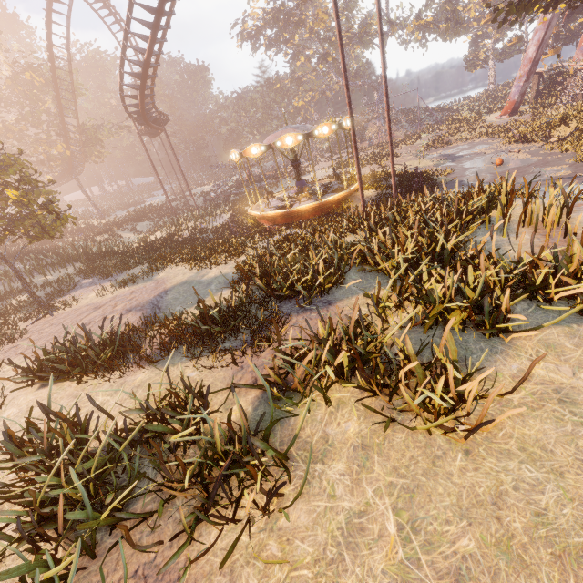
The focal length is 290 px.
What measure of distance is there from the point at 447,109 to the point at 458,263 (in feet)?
216

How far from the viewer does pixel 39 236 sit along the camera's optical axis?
10594 mm

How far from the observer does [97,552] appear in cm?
367

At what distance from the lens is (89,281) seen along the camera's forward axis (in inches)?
588

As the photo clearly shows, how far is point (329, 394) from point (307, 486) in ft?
4.79

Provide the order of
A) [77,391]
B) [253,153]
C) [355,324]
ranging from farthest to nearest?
[253,153] > [77,391] > [355,324]

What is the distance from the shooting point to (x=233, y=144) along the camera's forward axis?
74.9 m

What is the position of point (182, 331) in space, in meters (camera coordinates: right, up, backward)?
(-2.90, -1.05, -7.76)

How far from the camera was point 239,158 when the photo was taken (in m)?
17.0

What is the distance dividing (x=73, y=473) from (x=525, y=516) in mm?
5297

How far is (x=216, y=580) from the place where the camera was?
10.3 feet

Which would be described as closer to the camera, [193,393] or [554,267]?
[193,393]

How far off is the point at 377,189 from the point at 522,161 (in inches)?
431

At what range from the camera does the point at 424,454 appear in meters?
3.72

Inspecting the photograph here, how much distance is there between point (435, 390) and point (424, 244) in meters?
4.50

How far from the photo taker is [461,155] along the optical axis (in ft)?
86.2

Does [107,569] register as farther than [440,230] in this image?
No

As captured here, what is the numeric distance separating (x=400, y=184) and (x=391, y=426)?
18.6 m

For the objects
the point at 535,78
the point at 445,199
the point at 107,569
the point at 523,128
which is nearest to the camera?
the point at 107,569

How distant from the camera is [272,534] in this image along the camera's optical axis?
11.1 feet

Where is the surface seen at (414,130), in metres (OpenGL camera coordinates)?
(22.30, 29.27, -53.06)

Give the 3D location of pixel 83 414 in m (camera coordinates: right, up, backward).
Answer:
(-4.36, -2.57, -6.11)
